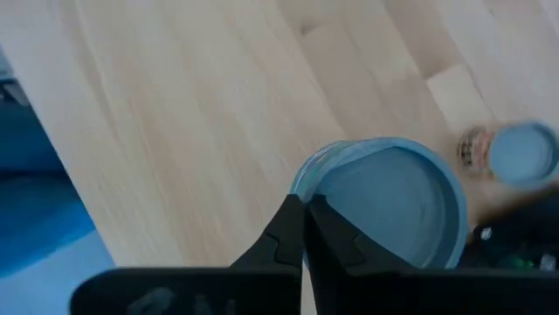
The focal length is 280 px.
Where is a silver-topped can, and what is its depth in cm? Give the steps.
Position in the image: (389, 210)
Edges: (322, 150), (466, 234)
Span in pixels = sqrt((466 - 322)^2 + (234 - 150)^2) = 167 px
Physical span ≈ 7.4 cm
Depth = focal length * physical span / span in pixels = 280 * 7.4 / 167 = 12.4 cm
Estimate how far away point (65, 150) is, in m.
0.21
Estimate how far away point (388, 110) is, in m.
0.33
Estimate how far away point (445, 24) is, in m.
0.31
